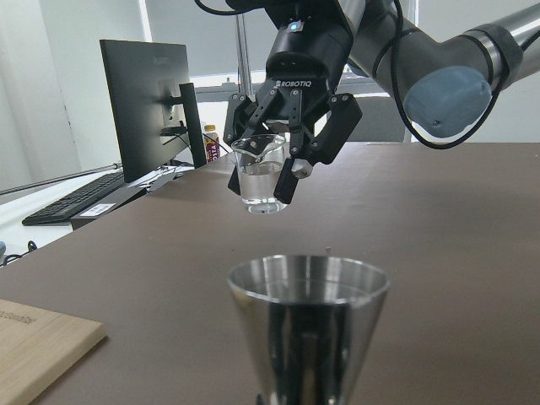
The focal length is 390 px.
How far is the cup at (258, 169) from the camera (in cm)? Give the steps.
True size ≈ 7.0 cm
Endpoints: (258, 135), (259, 213)
Apparent size = √((259 − 258)² + (213 − 135)²) = 78 px
Distance from the camera = focal length × true size ÷ apparent size = 390 × 7.0 ÷ 78 = 35.0 cm
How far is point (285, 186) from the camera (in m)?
0.344
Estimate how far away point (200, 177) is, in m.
1.037
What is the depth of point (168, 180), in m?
1.212
